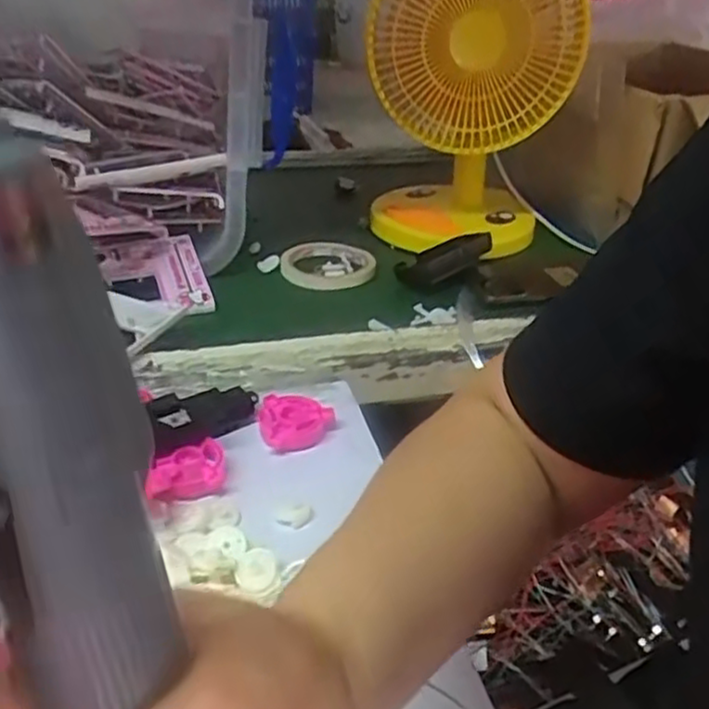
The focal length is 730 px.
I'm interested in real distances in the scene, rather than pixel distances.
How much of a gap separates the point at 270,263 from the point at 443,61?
10.54 inches

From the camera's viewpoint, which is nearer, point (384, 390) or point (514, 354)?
point (514, 354)

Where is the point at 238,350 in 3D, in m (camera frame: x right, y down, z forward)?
(-0.097, -0.003, 0.608)

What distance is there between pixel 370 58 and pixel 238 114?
0.502 feet

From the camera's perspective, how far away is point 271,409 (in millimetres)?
540

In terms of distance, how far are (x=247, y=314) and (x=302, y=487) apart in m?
0.277

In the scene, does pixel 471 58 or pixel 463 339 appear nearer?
pixel 463 339

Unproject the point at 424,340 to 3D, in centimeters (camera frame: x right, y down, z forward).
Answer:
(6.1, -1.2, 63.3)

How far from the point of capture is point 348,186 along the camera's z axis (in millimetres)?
1018

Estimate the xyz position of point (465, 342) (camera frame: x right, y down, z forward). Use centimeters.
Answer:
(9.6, -1.0, 63.5)

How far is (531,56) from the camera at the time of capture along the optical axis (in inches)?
28.71

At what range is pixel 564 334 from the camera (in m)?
0.342

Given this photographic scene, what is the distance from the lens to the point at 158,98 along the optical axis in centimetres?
78.9

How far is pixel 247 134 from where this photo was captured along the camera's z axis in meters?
0.691

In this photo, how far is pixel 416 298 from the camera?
0.740 meters

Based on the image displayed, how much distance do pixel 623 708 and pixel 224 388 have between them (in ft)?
1.137

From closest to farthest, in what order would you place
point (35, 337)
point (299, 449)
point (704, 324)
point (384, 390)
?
point (35, 337) < point (704, 324) < point (299, 449) < point (384, 390)

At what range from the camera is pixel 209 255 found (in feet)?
2.466

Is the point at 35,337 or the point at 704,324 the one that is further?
the point at 704,324

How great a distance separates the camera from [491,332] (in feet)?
2.128

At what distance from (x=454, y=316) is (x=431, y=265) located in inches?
3.22

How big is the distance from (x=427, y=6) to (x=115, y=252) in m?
0.389

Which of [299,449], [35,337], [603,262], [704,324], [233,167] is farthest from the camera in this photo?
[233,167]
